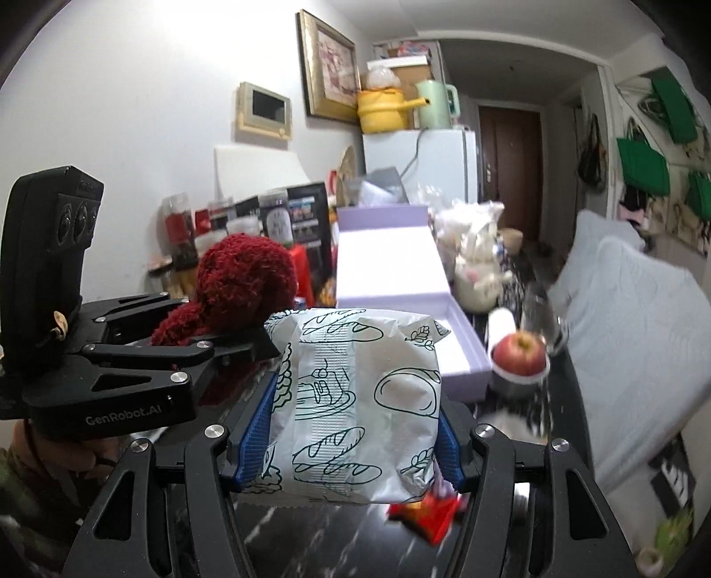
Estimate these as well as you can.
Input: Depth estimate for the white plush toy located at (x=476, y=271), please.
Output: approximately 486mm
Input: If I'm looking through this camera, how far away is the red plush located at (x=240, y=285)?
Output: approximately 124mm
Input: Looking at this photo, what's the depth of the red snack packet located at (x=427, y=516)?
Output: approximately 191mm
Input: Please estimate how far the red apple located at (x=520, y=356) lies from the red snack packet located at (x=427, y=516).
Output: approximately 223mm
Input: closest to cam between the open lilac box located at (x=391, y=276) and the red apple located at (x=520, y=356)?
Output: the red apple
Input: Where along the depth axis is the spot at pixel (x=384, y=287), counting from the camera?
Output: approximately 529mm
